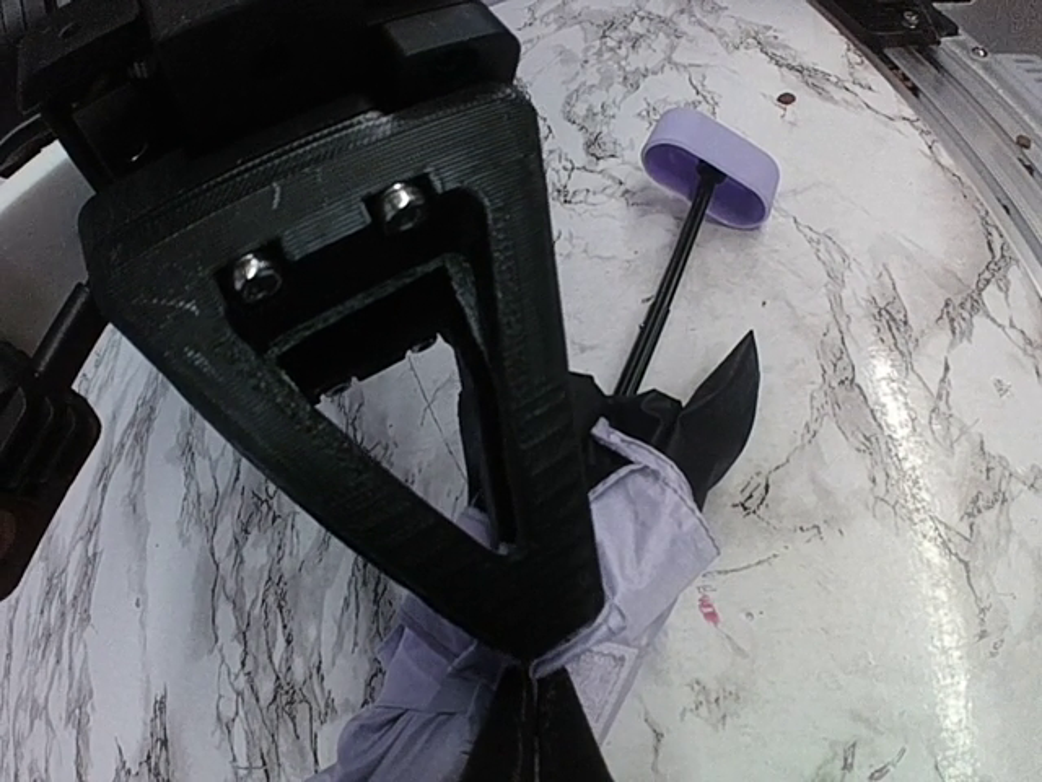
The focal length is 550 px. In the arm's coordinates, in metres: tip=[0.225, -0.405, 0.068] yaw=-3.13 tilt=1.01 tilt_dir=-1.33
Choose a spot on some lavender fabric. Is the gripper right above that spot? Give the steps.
Lavender fabric: pixel (417, 733)
Spot straight below the gripper: (607, 690)
Offset right in the image ~ -0.023 m
Offset up in the image ~ -0.010 m
Image right, in the arm's axes = (cos(yaw), sin(yaw)) = (cos(-3.13), sin(-3.13)) = (-1.000, -0.012)
Image up, in the arm's axes = (-sin(yaw), cos(yaw)) = (0.012, -1.000)
Move = offset right * image right + offset up * image up = -0.023 * (-1.000, -0.012) + (-0.010) * (0.012, -1.000) = (0.023, 0.010) m
Goal = tip + move = (0.225, -0.405) + (0.023, 0.010) = (0.248, -0.395) m
Length of the move = sqrt(0.023**2 + 0.010**2) = 0.025 m
Lined up (within 0.02 m)? 0.025 >= 0.02, so no
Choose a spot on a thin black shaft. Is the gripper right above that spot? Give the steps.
Thin black shaft: pixel (710, 178)
Spot straight below the gripper: (607, 690)
Offset right in the image ~ 0.059 m
Offset up in the image ~ 0.162 m
Image right, in the arm's axes = (cos(yaw), sin(yaw)) = (cos(-3.13), sin(-3.13)) = (-1.000, -0.012)
Image up, in the arm's axes = (-sin(yaw), cos(yaw)) = (0.012, -1.000)
Move = offset right * image right + offset up * image up = 0.059 * (-1.000, -0.012) + 0.162 * (0.012, -1.000) = (-0.057, -0.163) m
Goal = tip + move = (0.225, -0.405) + (-0.057, -0.163) = (0.168, -0.568) m
Length of the move = sqrt((-0.057)**2 + (-0.163)**2) = 0.173 m
Lined up (within 0.02 m)? 0.173 >= 0.02, so no
